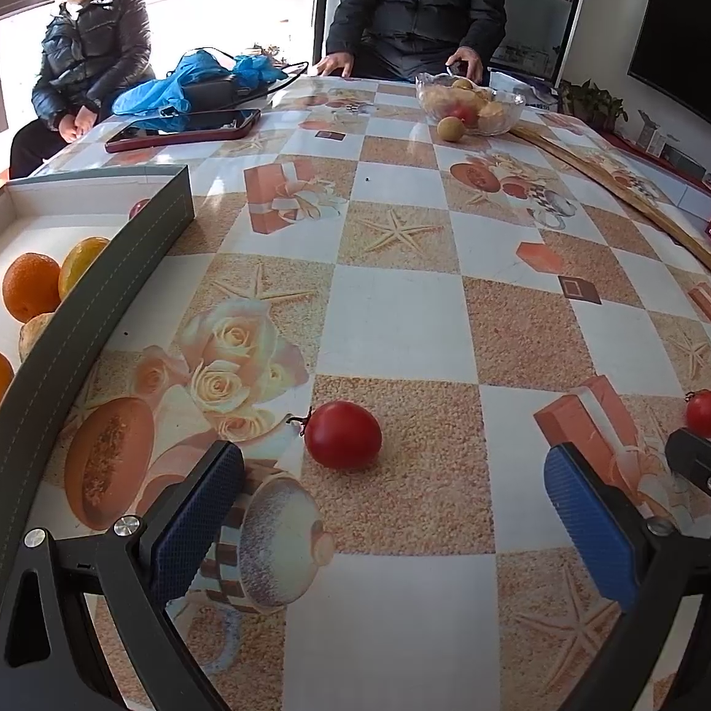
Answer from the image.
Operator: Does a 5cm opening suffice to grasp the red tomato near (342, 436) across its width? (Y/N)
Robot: Y
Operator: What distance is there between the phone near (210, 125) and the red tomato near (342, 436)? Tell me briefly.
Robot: About 33.9cm.
